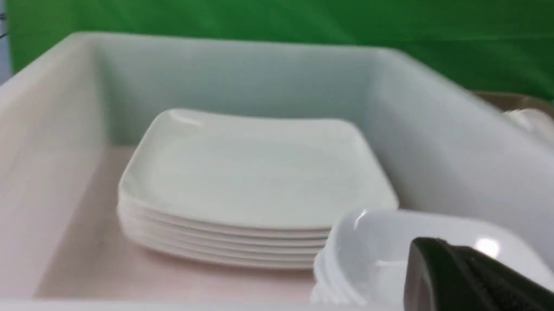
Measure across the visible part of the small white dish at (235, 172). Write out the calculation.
Physical span ≈ 23.6 cm
Edge pixels: (128, 163), (388, 180)
Span in the image = √((388 − 128)² + (180 − 163)²) = 261 px
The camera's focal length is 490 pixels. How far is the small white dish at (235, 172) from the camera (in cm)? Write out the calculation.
Distance = focal length × physical span ÷ span in the image = 490 × 23.6 ÷ 261 = 44.3 cm
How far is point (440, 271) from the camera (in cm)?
9.8
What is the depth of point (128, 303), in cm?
16.0
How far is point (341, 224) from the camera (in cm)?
28.4
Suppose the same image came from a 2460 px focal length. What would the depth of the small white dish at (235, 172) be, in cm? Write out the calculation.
Distance = focal length × physical span ÷ span in the image = 2460 × 23.6 ÷ 261 = 222.4 cm
